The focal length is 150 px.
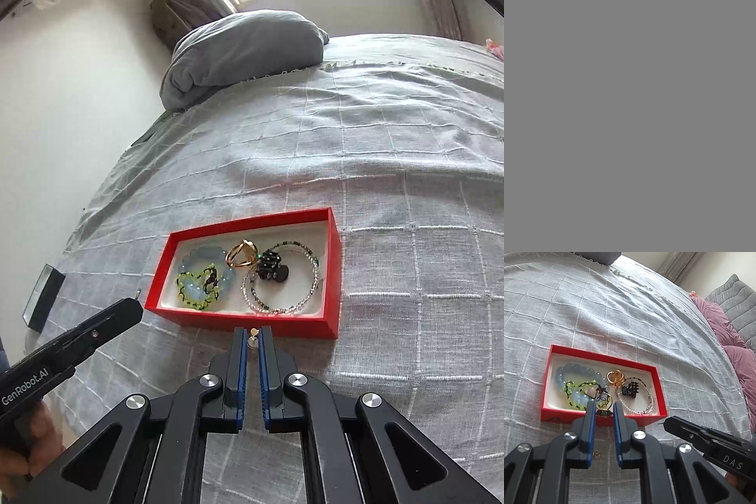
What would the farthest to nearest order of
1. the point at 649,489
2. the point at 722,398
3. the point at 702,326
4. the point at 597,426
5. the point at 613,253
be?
1. the point at 702,326
2. the point at 613,253
3. the point at 722,398
4. the point at 597,426
5. the point at 649,489

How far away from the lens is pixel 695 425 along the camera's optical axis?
0.157 meters

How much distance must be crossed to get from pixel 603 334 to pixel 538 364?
15.4cm

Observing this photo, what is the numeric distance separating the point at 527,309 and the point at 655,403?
0.316m

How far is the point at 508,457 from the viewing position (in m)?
0.048

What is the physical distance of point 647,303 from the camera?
0.564 meters

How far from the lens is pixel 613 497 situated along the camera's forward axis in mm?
171

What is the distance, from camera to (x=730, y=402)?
21.61 inches

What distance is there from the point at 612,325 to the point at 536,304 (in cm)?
18.8

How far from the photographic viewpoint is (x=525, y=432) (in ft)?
0.500

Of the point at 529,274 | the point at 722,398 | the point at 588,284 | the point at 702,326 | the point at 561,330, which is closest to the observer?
the point at 561,330

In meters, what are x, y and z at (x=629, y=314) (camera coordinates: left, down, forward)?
(-0.002, -0.188, 0.427)

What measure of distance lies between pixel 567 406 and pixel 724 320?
1.499 meters

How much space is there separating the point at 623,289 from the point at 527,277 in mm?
367

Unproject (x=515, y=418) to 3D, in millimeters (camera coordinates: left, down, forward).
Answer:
(146, 57, 152)

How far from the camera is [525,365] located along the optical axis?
193 mm

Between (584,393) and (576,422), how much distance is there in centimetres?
9.9

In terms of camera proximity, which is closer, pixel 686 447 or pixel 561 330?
pixel 686 447

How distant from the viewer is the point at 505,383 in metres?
0.163

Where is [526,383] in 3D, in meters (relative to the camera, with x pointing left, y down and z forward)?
(0.148, 0.010, 0.183)

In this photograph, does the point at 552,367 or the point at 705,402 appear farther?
the point at 705,402

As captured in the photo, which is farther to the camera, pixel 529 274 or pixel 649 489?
pixel 529 274

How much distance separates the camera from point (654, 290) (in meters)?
0.744
